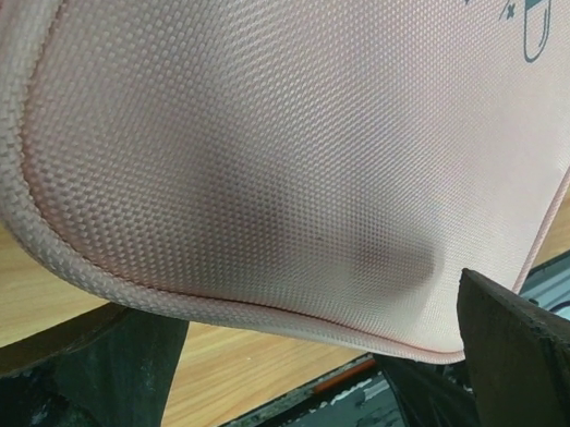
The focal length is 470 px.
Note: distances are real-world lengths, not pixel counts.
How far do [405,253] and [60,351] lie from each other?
97 millimetres

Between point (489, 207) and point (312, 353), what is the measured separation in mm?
166

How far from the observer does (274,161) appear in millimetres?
105

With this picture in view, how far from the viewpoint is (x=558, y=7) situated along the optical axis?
15.4 cm

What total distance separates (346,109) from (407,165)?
2.9 centimetres

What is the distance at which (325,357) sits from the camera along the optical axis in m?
0.307

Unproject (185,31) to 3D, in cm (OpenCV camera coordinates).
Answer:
(-1.7, -3.2, 8.5)

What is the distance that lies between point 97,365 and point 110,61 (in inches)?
2.15

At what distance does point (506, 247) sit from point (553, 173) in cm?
4.2

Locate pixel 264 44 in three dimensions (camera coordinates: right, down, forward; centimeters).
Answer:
(-0.4, -3.4, 9.5)

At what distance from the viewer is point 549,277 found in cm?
56.1

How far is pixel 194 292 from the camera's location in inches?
4.09

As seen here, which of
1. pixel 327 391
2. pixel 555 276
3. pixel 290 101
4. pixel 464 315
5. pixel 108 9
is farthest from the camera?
pixel 555 276

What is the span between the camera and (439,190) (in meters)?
0.145

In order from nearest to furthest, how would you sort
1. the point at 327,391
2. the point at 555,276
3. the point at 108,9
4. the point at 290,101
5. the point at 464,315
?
the point at 108,9 → the point at 290,101 → the point at 464,315 → the point at 327,391 → the point at 555,276

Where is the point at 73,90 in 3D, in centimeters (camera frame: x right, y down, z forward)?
(-3.3, -2.0, 7.8)

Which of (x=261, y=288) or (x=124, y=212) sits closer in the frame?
(x=124, y=212)

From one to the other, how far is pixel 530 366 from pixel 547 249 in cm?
49.6

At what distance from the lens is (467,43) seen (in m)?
0.129

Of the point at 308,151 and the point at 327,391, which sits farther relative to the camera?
the point at 327,391

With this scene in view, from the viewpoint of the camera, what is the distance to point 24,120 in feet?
0.249

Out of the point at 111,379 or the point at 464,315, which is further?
the point at 464,315

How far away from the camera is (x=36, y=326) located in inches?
7.21
